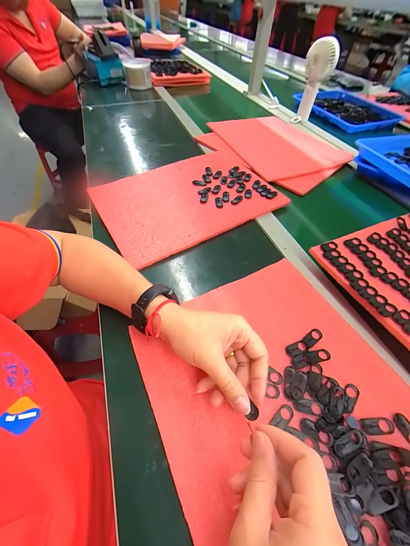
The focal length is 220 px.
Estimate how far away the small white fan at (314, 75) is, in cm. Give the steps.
Edge pixels: (329, 36), (301, 122)
Physical size ≈ 27.8 cm
Size in pixels = √((329 - 301)² + (122 - 36)²) = 90 px
Distance = focal length × physical size / size in pixels = 220 × 27.8 / 90 = 68.0 cm
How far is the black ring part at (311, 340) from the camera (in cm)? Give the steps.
Edge pixels: (304, 345), (320, 331)
Physical size ≈ 2.7 cm
Size in pixels = √((320 - 304)² + (345 - 331)²) = 21 px
Distance = focal length × physical size / size in pixels = 220 × 2.7 / 21 = 28.3 cm
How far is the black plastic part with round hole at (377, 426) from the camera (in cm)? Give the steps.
Edge pixels: (361, 427), (394, 425)
Physical size ≈ 3.4 cm
Size in pixels = √((394 - 361)² + (427 - 425)²) = 33 px
Distance = focal length × physical size / size in pixels = 220 × 3.4 / 33 = 22.7 cm
